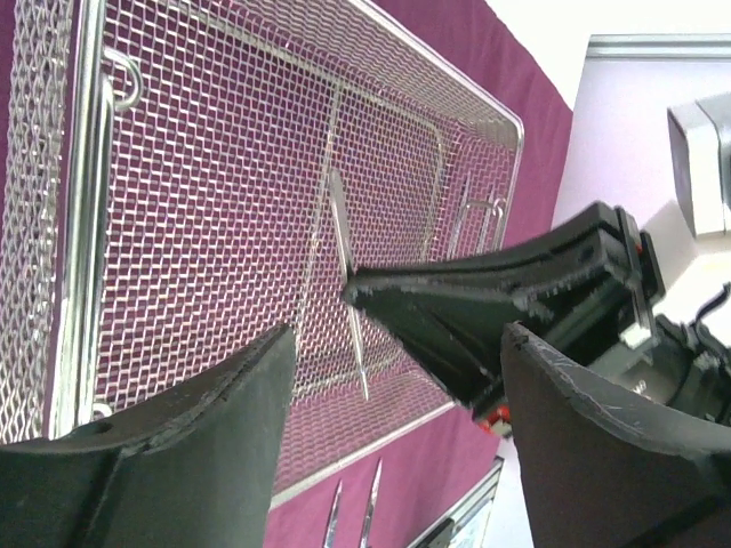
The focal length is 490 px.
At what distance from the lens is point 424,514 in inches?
24.30

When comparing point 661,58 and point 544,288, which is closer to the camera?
point 544,288

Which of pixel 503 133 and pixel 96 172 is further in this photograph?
pixel 503 133

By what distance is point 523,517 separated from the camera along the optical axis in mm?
856

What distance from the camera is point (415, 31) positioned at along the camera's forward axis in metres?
0.368

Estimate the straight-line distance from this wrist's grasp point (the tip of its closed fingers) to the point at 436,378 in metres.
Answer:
0.091

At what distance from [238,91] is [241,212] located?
0.063 meters

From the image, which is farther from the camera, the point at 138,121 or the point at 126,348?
the point at 126,348

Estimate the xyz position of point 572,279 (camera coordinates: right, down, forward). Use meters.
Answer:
(0.078, 0.002, 0.179)

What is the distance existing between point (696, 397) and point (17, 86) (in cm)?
28.4

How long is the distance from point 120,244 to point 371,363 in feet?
0.799

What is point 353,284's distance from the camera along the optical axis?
9.34 inches

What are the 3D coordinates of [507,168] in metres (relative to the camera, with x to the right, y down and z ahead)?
(0.124, -0.092, 0.419)

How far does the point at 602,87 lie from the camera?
0.773 metres

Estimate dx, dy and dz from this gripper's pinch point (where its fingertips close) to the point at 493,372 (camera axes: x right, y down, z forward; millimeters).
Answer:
(48, 26, 67)

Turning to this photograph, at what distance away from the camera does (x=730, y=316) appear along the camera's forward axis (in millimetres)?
668

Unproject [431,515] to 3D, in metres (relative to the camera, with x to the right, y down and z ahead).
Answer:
(0.087, 0.319, 0.640)

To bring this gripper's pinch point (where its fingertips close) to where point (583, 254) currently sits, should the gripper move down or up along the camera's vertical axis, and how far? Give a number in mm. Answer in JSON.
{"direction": "up", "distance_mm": 26}

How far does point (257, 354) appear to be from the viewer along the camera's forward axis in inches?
4.62

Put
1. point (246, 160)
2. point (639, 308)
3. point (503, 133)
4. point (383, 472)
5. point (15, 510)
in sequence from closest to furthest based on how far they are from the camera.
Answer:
point (15, 510), point (639, 308), point (246, 160), point (503, 133), point (383, 472)

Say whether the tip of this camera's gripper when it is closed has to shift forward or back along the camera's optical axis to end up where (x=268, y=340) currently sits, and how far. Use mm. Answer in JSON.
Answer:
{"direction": "back", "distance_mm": 20}

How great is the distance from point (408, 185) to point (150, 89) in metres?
0.225

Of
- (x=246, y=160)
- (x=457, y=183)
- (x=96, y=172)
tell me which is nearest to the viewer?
(x=96, y=172)

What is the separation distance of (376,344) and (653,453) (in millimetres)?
369

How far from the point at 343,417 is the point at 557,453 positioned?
0.283 meters

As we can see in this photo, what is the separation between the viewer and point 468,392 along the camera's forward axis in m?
0.223

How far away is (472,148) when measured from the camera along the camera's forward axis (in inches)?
17.19
